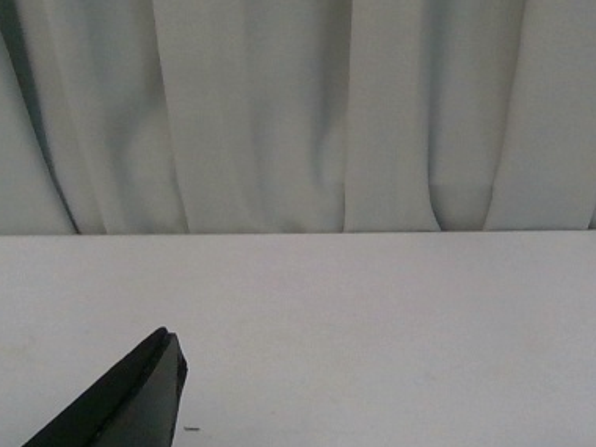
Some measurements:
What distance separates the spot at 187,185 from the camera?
56.3 centimeters
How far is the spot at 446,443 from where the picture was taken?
39.0 centimeters
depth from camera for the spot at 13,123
54.1 centimeters
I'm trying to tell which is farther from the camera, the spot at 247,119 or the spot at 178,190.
The spot at 178,190
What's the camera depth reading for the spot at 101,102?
52.0 centimeters
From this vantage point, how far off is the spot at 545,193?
53.7 centimeters
